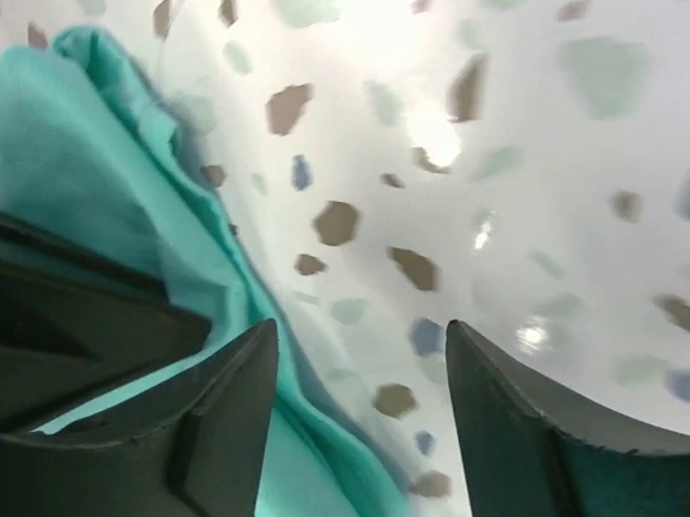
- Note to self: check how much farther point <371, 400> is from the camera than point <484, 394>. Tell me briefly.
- Estimated 9.4 centimetres.
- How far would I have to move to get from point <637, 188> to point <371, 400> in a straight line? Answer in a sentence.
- My estimate is 11.9 centimetres.
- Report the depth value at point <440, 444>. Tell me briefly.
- 18.7 centimetres.
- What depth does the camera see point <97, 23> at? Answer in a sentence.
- The depth is 18.8 centimetres.
